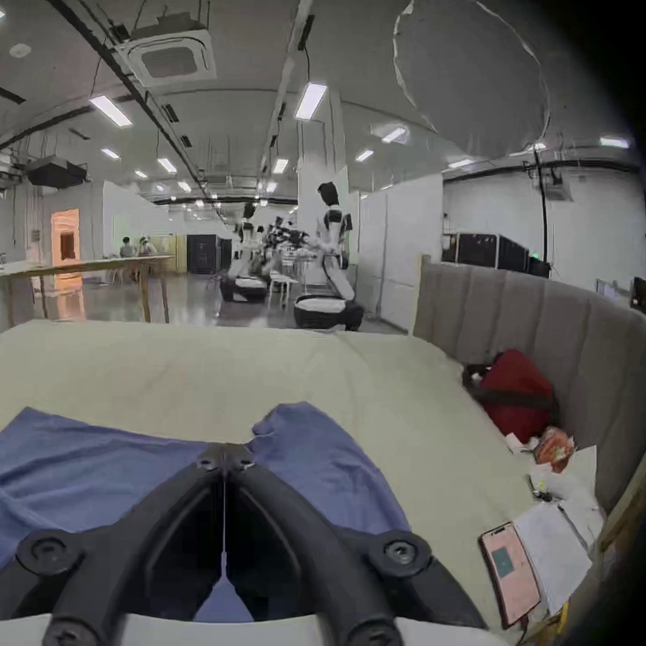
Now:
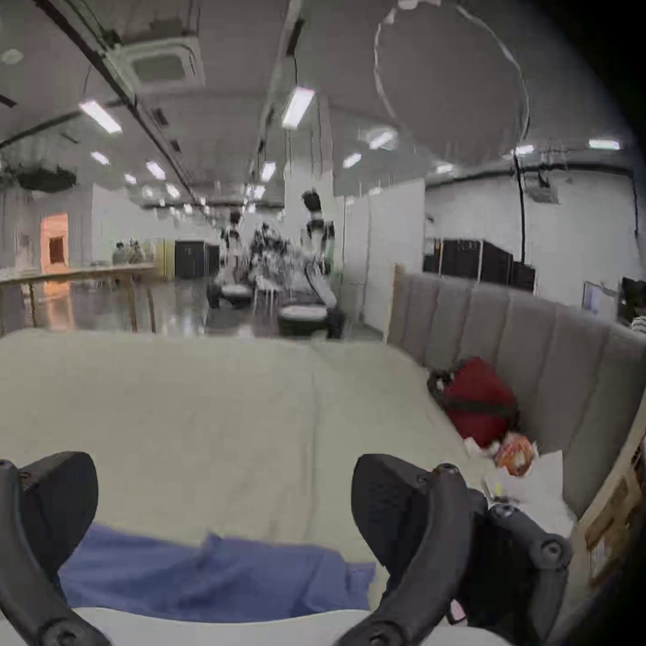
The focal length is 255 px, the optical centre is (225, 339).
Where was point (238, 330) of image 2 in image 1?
[252, 323]
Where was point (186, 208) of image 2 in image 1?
[198, 203]
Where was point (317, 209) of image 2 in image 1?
[334, 202]
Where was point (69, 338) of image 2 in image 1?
[81, 329]
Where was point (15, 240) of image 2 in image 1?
[26, 236]
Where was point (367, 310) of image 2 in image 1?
[383, 304]
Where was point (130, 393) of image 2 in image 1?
[148, 385]
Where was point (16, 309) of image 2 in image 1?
[26, 303]
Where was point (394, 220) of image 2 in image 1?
[411, 214]
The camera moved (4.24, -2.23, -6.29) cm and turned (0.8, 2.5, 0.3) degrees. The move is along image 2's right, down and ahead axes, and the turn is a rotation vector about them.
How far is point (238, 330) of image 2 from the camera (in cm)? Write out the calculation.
Same point in image 1: (252, 323)
Lens distortion: small
Without the rotation = (252, 323) rotated by (-0.8, -2.5, -0.3) degrees = (241, 327)
Parallax in x = 241 - 238 = 3 px, too small to triangulate
Depth by eye ≈ 293.0 cm
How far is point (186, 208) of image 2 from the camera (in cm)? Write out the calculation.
Same point in image 1: (198, 203)
Lens distortion: too large to triangulate
Depth by eye ≈ 745.4 cm
